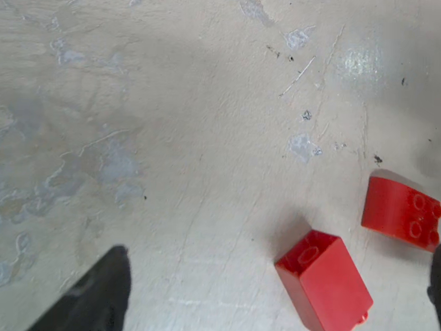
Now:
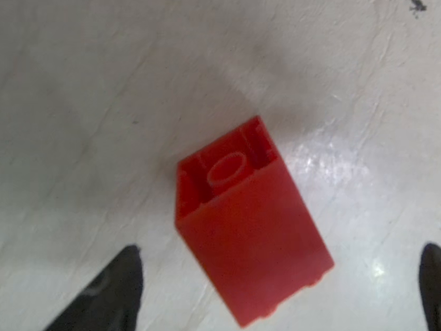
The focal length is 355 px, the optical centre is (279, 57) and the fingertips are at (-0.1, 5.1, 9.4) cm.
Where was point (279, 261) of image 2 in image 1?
[345, 304]
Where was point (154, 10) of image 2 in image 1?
[260, 175]
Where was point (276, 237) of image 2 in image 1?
[342, 289]
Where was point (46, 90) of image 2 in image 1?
[211, 223]
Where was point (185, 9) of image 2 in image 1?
[274, 172]
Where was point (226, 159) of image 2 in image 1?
[306, 251]
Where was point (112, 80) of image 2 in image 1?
[242, 215]
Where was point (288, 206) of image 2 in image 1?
[344, 268]
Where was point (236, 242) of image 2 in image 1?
[322, 294]
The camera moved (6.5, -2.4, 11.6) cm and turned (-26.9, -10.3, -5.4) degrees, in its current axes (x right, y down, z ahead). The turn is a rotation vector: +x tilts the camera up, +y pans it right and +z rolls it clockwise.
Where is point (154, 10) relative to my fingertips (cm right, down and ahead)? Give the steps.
Same point in image 1: (260, 175)
Lens distortion: small
Without the rotation = (260, 175) rotated by (26.9, 10.3, 5.4) degrees = (322, 5)
Shift in x = 322 - 154 = 168 px
Pixels from centre = 322 - 279 = 43 px
Depth = (focal length · move right - pixels from centre · move ahead) / shift = (355 · 6.5 - 43 · 11.6) / 168 = (2307.5 - 498.8) / 168 = 1808.7 / 168 = 10.8 cm
Right of the camera = (x - centre x) · depth / focal length = (154 - 279) · 10.8 / 355 = -3.8 cm
Down from the camera = (y - centre y) · depth / focal length = (10 - 57) · 10.8 / 355 = -1.4 cm
From the fingertips = (right, down, depth) - fingertips = (-3.8, -1.4, 10.8) - (-0.1, 5.1, 9.4) = (-3.7, -6.5, 1.4) cm
Between the fingers? no
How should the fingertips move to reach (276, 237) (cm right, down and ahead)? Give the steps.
Same point in image 1: (342, 289)
Lens distortion: small, but non-square pixels can throw off triangulation
Estimated depth ≈ 9.7 cm
Right of the camera ≈ -0.1 cm
Down from the camera ≈ 4.6 cm
From the fingertips = (right, down, depth) - fingertips = (-0.1, 4.6, 9.7) - (-0.1, 5.1, 9.4) = (0.0, -0.5, 0.3) cm
Between the fingers? yes
